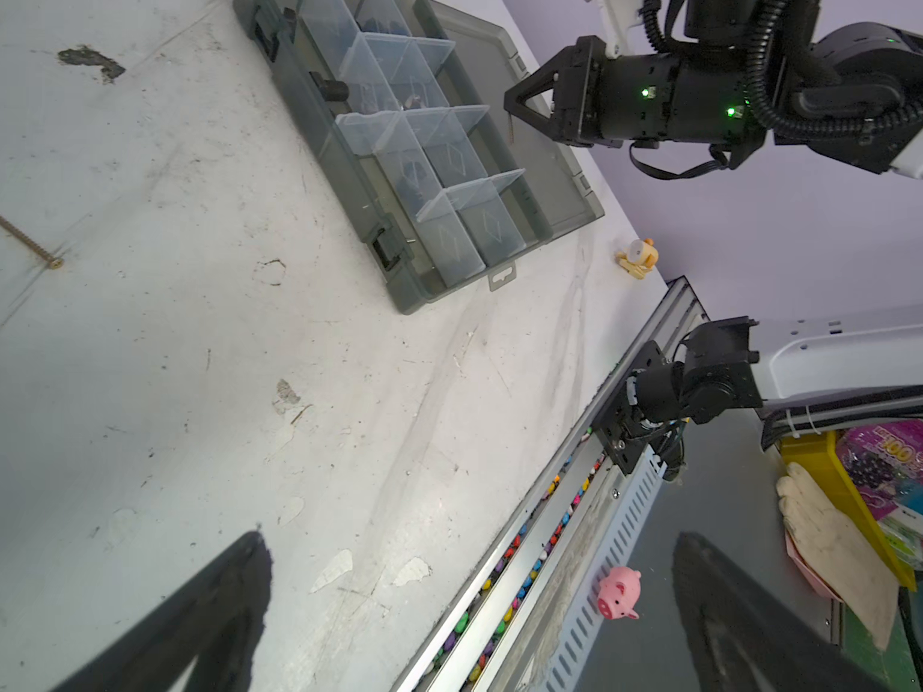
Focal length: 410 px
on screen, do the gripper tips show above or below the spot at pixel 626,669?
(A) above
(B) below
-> A
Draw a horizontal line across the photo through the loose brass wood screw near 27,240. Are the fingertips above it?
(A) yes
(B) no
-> B
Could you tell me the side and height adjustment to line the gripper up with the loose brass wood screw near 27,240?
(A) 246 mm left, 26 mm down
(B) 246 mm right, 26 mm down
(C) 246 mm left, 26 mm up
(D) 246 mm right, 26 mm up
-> C
